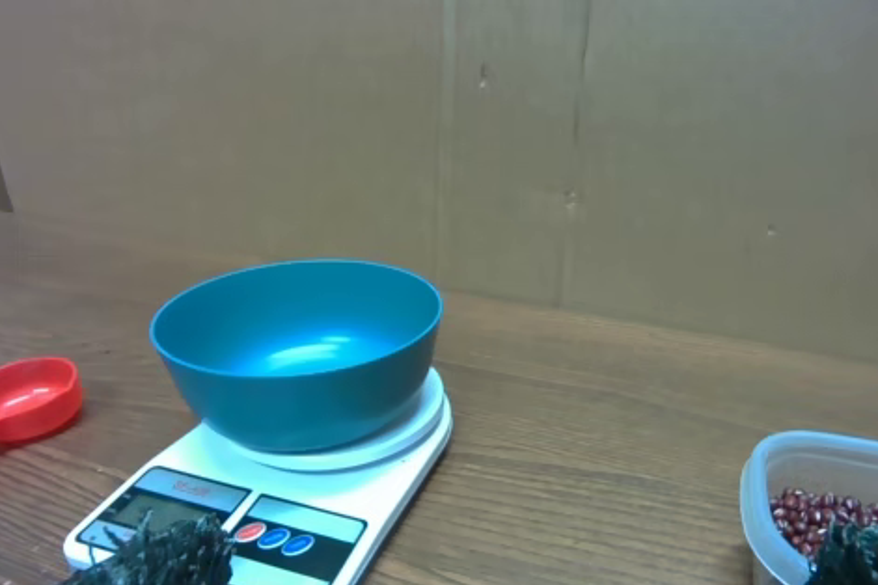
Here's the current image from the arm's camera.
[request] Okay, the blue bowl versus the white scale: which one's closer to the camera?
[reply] The white scale.
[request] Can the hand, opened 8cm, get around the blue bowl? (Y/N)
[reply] N.
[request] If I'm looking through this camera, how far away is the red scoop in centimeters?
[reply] 41.9cm.
